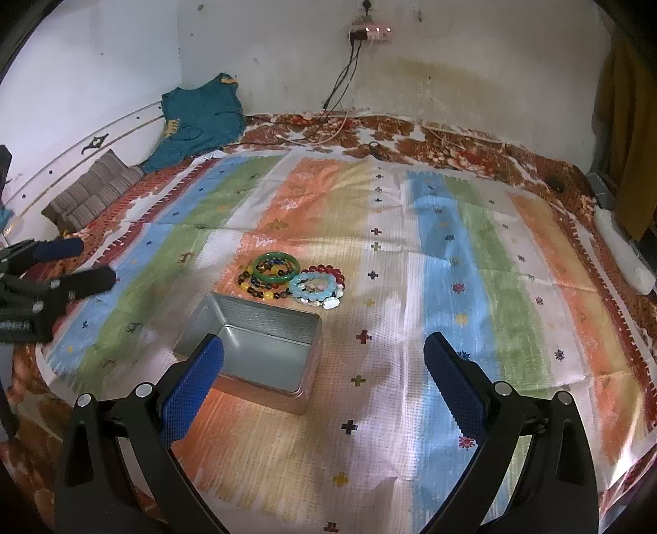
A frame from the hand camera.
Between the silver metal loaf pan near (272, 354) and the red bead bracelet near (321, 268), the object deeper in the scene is the red bead bracelet.
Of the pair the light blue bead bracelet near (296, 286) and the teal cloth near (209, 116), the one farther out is the teal cloth.
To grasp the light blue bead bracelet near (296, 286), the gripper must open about 6.7 cm.
